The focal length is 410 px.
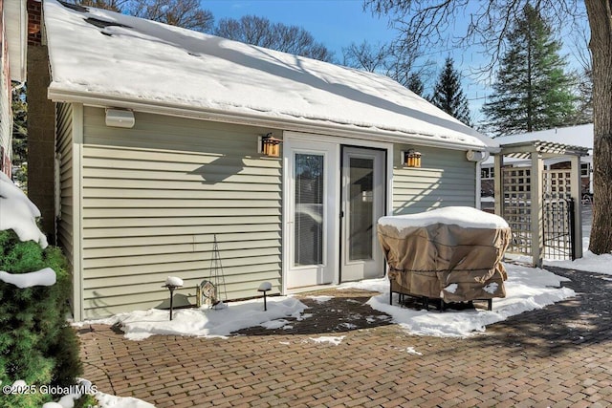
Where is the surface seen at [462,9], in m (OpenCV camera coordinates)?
(3.78, -4.72, 9.95)

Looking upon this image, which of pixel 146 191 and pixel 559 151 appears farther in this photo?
pixel 559 151

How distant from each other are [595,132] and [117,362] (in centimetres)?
951

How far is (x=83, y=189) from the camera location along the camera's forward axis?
4.19 m

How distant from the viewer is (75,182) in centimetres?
416

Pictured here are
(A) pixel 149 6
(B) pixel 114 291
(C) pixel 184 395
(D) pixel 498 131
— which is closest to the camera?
(C) pixel 184 395

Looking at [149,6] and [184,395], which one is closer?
[184,395]

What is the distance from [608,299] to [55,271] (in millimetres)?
6216

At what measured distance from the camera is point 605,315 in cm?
461

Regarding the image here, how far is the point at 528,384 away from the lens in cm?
290

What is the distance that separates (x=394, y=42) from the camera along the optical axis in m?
10.6

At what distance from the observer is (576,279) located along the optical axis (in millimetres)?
6699

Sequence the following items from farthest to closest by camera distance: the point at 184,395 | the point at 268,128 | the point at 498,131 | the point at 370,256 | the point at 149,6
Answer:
the point at 498,131, the point at 149,6, the point at 370,256, the point at 268,128, the point at 184,395

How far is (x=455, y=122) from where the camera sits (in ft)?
26.7

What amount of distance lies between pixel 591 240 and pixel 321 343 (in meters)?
7.56

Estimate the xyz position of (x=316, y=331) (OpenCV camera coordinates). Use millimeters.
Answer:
(99, 1255, 4059)

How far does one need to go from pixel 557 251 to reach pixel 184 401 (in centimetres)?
916

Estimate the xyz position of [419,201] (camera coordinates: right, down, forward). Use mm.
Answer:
(1953, -49, 7090)

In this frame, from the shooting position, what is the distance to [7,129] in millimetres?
7133

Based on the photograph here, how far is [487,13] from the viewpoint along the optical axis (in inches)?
388

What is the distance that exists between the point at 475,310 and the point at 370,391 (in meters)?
2.45

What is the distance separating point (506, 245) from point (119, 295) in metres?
4.24

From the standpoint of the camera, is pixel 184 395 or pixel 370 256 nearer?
pixel 184 395
